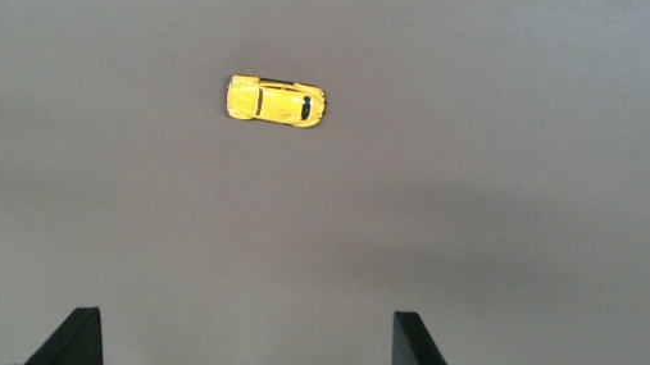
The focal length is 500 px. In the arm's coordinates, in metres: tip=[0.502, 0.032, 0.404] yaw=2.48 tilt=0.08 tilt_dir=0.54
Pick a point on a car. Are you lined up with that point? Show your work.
Car: at (275, 101)
Where the gripper would land: (280, 127)
Gap right in the image ≈ -0.004 m
Gap up in the image ≈ 0.033 m
Image right, in the arm's axes = (cos(yaw), sin(yaw)) = (cos(2.48), sin(2.48)) = (-0.789, 0.614)
Image up, in the arm's axes = (-sin(yaw), cos(yaw)) = (-0.614, -0.789)
Move = gap right × image right + gap up × image up = -0.004 × (-0.789, 0.614) + 0.033 × (-0.614, -0.789) = (-0.017, -0.028) m
New position = tip + move = (0.502, 0.032) + (-0.017, -0.028) = (0.485, 0.004) m
Length of the move = √((-0.017)² + (-0.028)²) = 0.033 m
Lined up (within 0.02 m)? 0.033 ≥ 0.02, so no
